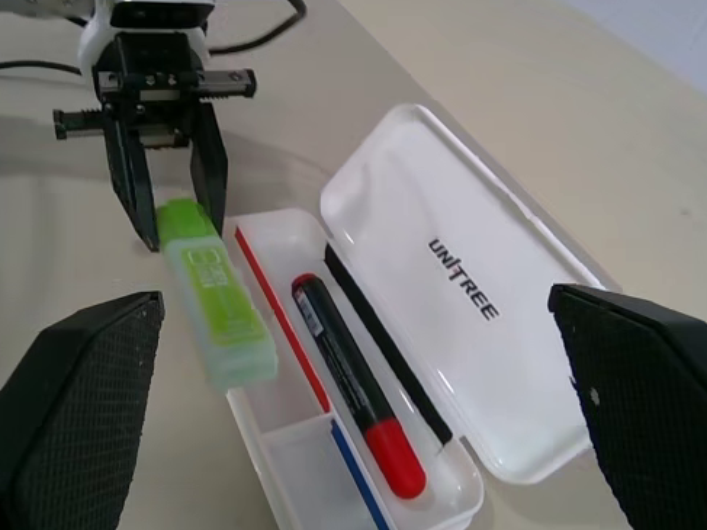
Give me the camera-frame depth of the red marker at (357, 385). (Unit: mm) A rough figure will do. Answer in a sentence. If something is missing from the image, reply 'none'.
It's 280 mm away.
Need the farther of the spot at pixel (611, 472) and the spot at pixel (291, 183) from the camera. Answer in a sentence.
The farther one is the spot at pixel (291, 183).
